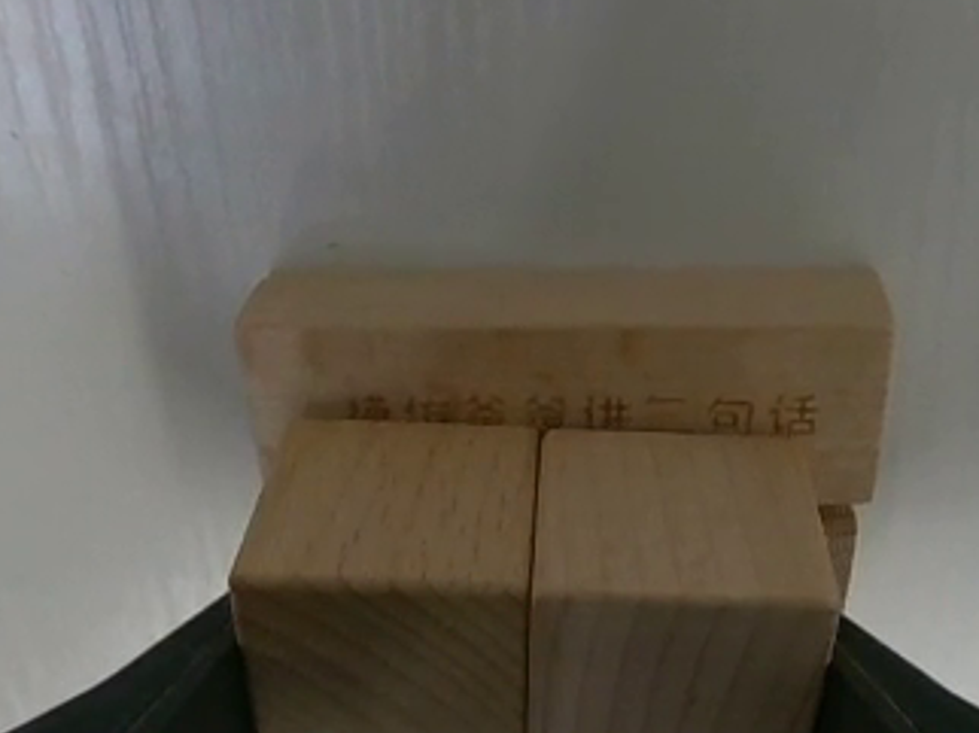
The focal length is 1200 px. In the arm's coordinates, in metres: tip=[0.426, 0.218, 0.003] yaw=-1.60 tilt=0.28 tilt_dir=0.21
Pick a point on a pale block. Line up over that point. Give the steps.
Pale block: pixel (384, 558)
Spot straight below the gripper: (522, 626)
Offset right in the image ≈ -0.012 m
Offset up in the image ≈ 0.026 m
Image right, in the arm's axes = (cos(yaw), sin(yaw)) = (cos(-1.60), sin(-1.60)) = (-0.029, -1.000)
Image up, in the arm's axes = (-sin(yaw), cos(yaw)) = (1.000, -0.029)
Move = offset right × image right + offset up × image up = -0.012 × (-0.029, -1.000) + 0.026 × (1.000, -0.029) = (0.026, 0.011) m
Goal = tip + move = (0.426, 0.218) + (0.026, 0.011) = (0.452, 0.229) m
Length of the move = √(0.026² + 0.011²) = 0.028 m
Lined up before the move (within 0.02 m)? 0.028 ≥ 0.02, so no
